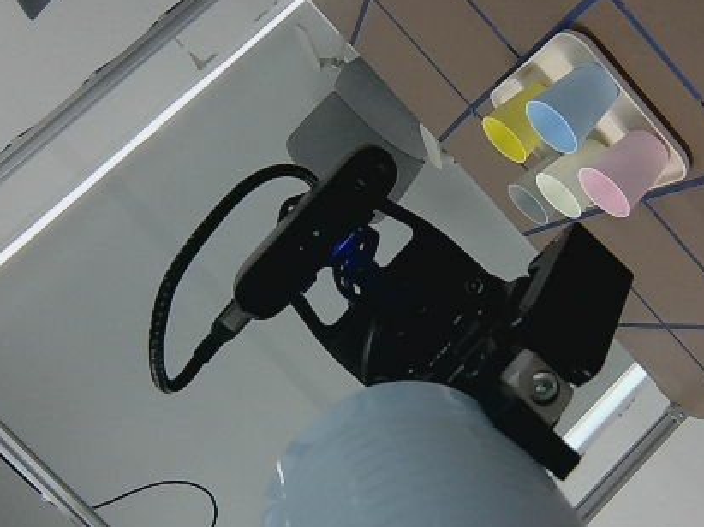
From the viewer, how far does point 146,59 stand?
1.442 metres

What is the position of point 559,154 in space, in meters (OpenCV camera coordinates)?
(0.291, -0.153, 1.109)

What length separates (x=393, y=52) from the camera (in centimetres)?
136.2

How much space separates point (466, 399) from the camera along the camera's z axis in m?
0.198

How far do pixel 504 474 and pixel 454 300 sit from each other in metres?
0.148

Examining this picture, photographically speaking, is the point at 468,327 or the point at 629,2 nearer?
the point at 468,327

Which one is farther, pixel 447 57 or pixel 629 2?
pixel 447 57

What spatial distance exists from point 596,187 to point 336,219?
0.661 meters

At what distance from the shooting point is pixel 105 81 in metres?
1.424

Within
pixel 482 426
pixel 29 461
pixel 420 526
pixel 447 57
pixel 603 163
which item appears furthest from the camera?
pixel 29 461

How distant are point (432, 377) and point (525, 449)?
0.094m

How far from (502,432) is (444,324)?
0.380 feet

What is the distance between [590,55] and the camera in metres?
0.885

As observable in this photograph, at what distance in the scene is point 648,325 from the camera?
53.08 inches

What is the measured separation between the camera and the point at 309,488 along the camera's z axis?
16.6cm

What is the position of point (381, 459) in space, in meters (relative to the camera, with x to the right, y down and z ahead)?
(0.006, 0.040, 0.160)

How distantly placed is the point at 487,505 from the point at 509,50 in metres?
0.971

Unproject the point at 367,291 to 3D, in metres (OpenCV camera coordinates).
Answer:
(0.006, 0.011, 0.309)

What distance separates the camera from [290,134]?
2.622 meters

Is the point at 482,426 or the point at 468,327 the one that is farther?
the point at 468,327

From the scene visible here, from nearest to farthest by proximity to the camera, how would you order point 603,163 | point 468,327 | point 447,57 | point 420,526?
point 420,526 → point 468,327 → point 603,163 → point 447,57

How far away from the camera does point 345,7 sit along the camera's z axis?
4.535 ft

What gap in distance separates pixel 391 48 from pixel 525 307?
1.178 metres
